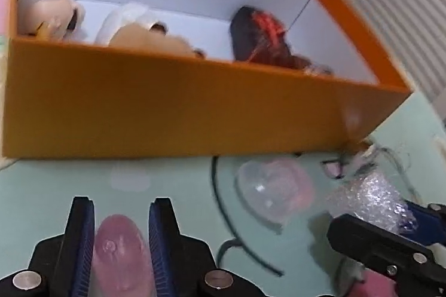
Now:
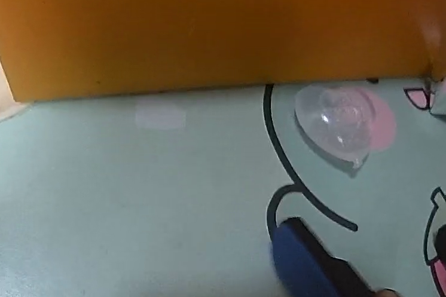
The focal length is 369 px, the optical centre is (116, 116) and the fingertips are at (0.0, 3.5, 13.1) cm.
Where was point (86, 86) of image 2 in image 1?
[71, 150]
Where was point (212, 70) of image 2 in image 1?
[176, 145]
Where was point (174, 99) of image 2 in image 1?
[142, 165]
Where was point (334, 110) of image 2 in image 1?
[268, 181]
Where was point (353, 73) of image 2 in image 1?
[283, 148]
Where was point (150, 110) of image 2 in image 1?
[122, 173]
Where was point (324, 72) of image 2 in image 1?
[260, 147]
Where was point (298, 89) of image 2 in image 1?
[239, 161]
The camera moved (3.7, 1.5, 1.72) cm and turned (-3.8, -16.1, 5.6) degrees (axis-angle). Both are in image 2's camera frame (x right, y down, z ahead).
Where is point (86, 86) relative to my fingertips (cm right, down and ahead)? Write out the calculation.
Match in image 1: (71, 150)
Lens distortion: small
With the camera's turn undone = (71, 150) rotated by (3.8, 16.1, -5.6) degrees = (178, 125)
Parallax in x = 178 − 86 = 92 px
Pixels from centre = 178 − 116 = 62 px
Depth = (focal length × move right − pixels from centre × move ahead) / parallax = (369 × 3.7 − 62 × 1.72) / 92 = (1365.3 − 106.64) / 92 = 1258.66 / 92 = 13.7 cm
Right of the camera = (x − centre x) × depth / focal length = (86 − 116) × 13.7 / 369 = -1.1 cm
Down from the camera = (y − centre y) × depth / focal length = (86 − 116) × 13.7 / 369 = -1.1 cm
From the fingertips = (right, down, depth) − fingertips = (-1.1, -1.1, 13.7) − (0.0, 3.5, 13.1) = (-1.1, -4.6, 0.6) cm
Is that point where the fingertips would close? no
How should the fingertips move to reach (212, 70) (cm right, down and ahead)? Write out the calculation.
Match in image 1: (176, 145)
Lens distortion: small
With the camera's turn undone = (176, 145) rotated by (3.8, 16.1, -5.6) degrees = (292, 110)
Parallax in x = 292 − 212 = 80 px
Pixels from centre = 292 − 116 = 176 px
Depth = (focal length × move right − pixels from centre × move ahead) / parallax = (369 × 3.7 − 176 × 1.72) / 80 = (1365.3 − 302.72) / 80 = 1062.58 / 80 = 13.3 cm
Right of the camera = (x − centre x) × depth / focal length = (212 − 116) × 13.3 / 369 = 3.5 cm
Down from the camera = (y − centre y) × depth / focal length = (70 − 116) × 13.3 / 369 = -1.7 cm
From the fingertips = (right, down, depth) − fingertips = (3.5, -1.7, 13.3) − (0.0, 3.5, 13.1) = (3.5, -5.2, 0.2) cm
Is that point where the fingertips would close? no
